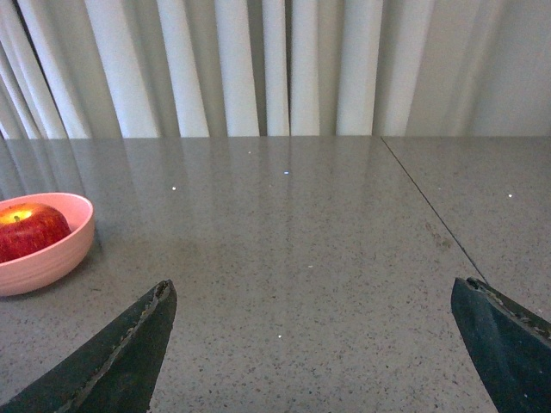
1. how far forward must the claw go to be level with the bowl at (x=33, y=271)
13.9 cm
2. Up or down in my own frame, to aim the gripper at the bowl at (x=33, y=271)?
Down
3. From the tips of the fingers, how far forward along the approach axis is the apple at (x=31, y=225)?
17.9 cm
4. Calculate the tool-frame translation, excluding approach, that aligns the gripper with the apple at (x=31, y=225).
Left by 22.6 cm, then down by 9.4 cm
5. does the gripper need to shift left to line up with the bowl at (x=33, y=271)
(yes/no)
Yes
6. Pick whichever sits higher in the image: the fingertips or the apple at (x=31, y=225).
The apple at (x=31, y=225)
